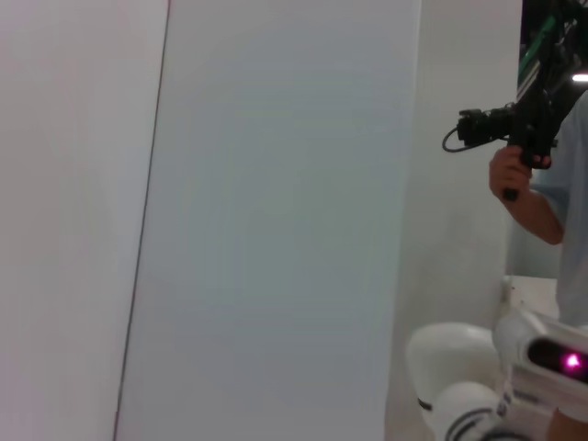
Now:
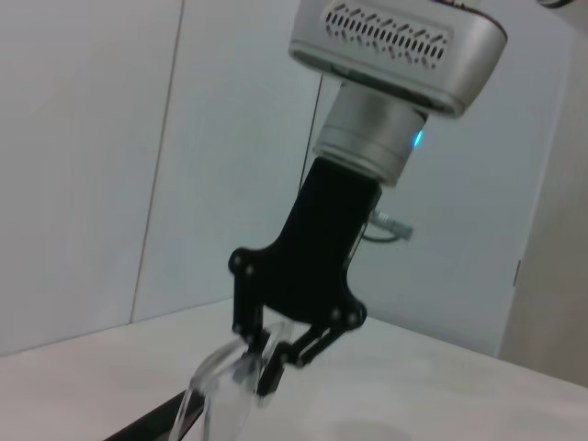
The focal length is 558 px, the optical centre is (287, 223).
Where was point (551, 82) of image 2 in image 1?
[390, 203]
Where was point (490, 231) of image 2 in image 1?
[352, 366]
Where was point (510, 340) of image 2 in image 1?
out of view
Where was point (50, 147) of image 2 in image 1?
out of view
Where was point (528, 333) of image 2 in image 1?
out of view
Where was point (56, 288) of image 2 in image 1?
out of view
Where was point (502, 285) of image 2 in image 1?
[372, 426]
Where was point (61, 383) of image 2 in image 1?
out of view
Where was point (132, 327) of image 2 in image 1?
out of view
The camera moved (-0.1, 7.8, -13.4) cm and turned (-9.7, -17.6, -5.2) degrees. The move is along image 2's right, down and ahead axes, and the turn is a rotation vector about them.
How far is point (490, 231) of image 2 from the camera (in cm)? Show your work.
Match in image 1: (352, 366)
Lens distortion: small
Corrected for the turn = (352, 366) rotated by (9.7, 17.6, 5.2) degrees = (523, 289)
Disparity in y = 289 - 231 = 58 px
Pixels from centre = 289 - 223 = 66 px
Depth = (focal length * move down - pixels from centre * move ahead) / disparity = (558 * 7.8 - 66 * (-13.4)) / 58 = (4352.4 - (-884.4)) / 58 = 5236.8 / 58 = 90.3 cm
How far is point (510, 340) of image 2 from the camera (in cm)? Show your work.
Match in image 1: out of view, so can't triangulate
Depth by eye ~ 94.6 cm
